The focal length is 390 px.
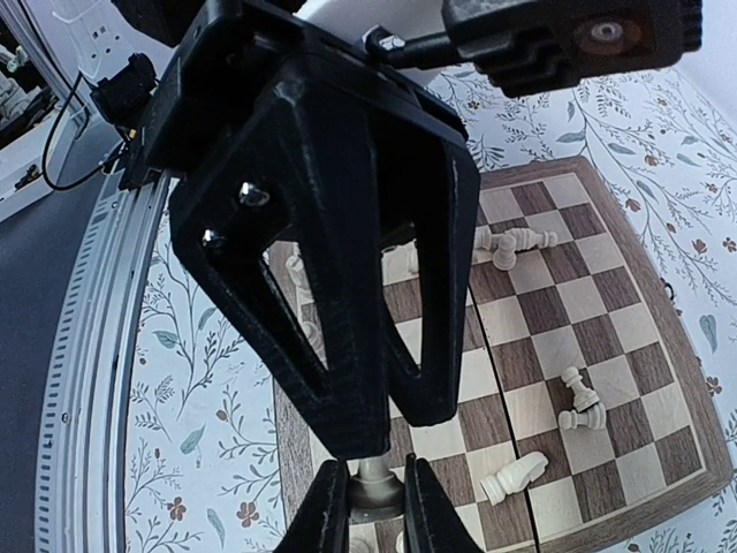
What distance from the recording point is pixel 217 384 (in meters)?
0.29

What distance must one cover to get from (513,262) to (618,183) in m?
0.16

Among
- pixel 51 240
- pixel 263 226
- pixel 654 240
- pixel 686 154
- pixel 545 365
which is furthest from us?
pixel 51 240

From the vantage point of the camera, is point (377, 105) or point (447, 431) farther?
point (447, 431)

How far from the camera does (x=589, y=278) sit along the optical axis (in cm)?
24.5

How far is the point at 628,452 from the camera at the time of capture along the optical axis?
183mm

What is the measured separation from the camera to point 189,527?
22.9 centimetres

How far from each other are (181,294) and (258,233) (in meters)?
0.29

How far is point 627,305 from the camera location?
0.23 metres

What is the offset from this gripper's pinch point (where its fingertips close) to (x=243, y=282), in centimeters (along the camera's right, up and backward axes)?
(-3.4, 5.0, -0.5)

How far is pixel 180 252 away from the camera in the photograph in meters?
0.10

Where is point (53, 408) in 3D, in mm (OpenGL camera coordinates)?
(-327, -139, -298)

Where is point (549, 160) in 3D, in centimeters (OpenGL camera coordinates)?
(15.5, 9.8, -30.5)

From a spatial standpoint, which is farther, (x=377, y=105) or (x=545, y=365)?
(x=545, y=365)

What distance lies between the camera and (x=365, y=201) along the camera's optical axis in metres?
0.08

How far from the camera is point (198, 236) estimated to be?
0.10 meters

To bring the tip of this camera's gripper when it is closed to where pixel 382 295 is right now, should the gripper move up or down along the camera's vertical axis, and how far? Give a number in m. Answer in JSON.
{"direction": "up", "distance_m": 0.048}

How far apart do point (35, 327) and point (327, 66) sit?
1.664ft

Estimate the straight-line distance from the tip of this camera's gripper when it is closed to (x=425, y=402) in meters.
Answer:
0.03

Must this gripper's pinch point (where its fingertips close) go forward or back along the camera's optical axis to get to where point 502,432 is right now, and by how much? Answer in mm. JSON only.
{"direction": "forward", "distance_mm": 114}

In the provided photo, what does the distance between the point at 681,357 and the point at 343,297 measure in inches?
9.97

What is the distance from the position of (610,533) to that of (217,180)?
25.4cm

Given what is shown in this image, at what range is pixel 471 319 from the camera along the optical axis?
0.814ft

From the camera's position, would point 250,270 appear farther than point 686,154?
No

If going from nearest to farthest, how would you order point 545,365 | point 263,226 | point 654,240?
point 263,226 → point 545,365 → point 654,240

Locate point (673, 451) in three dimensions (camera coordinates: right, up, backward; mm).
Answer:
(187, -109, -174)

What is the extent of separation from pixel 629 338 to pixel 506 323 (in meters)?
0.09
